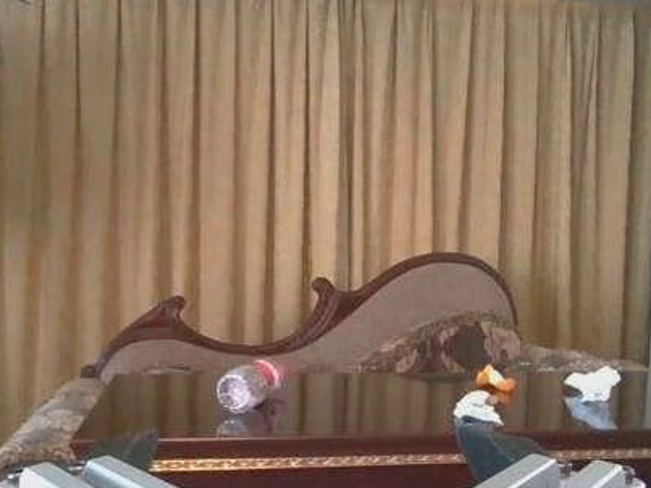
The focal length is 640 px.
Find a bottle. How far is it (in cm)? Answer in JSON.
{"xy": [244, 388], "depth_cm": 92.3}
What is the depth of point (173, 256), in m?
2.920
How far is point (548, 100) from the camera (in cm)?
319.9
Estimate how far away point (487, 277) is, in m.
2.543
